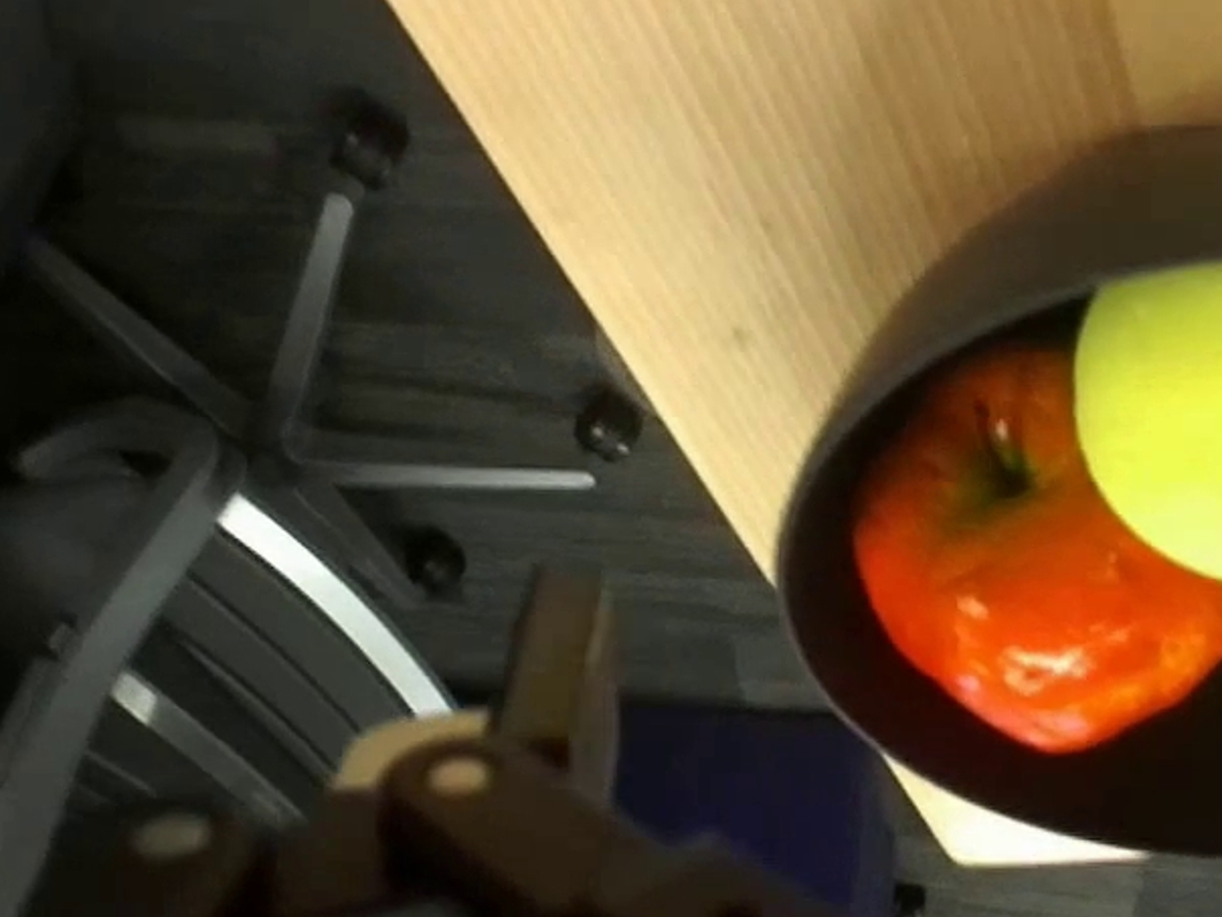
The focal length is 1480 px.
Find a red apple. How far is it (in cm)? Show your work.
Location: (1061, 626)
Edges: (915, 412), (1146, 716)
Size in the image = √((1146 − 915)² + (716 − 412)²) = 382 px
Real size ≈ 7.2 cm
Depth = focal length × real size / size in the image = 1480 × 7.2 / 382 = 27.9 cm
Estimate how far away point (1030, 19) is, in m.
0.25
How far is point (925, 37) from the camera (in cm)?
25.9
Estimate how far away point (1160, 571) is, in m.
0.26
